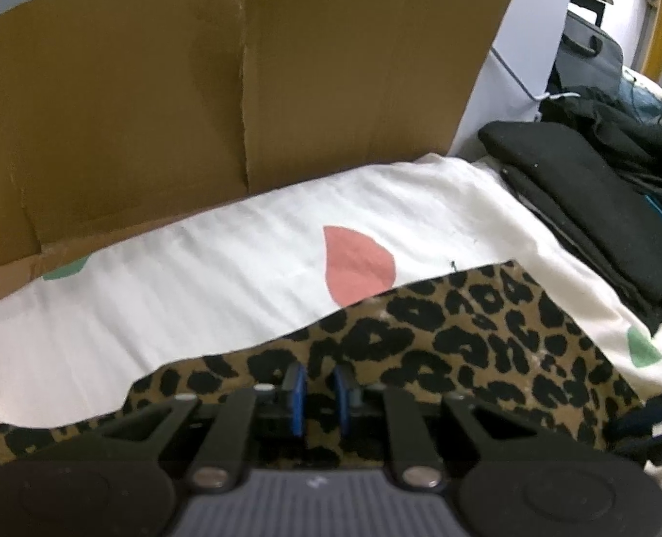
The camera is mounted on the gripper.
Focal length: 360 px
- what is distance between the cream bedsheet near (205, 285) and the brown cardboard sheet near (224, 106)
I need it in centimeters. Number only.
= 14.6
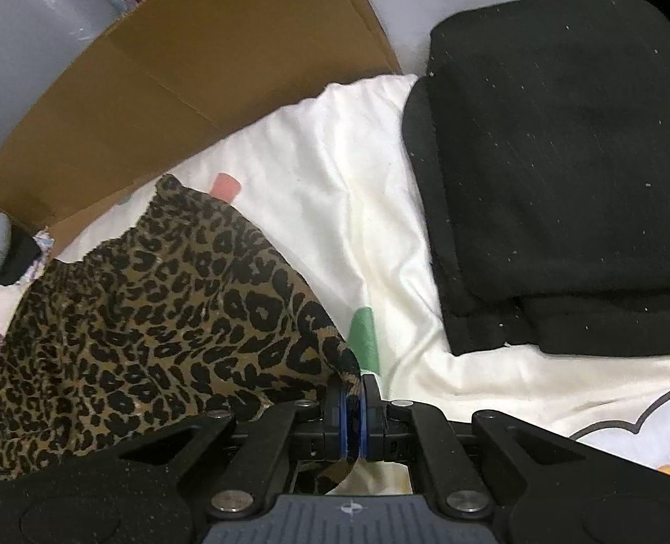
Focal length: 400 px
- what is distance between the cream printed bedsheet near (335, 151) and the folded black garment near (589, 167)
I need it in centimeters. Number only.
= 18.5
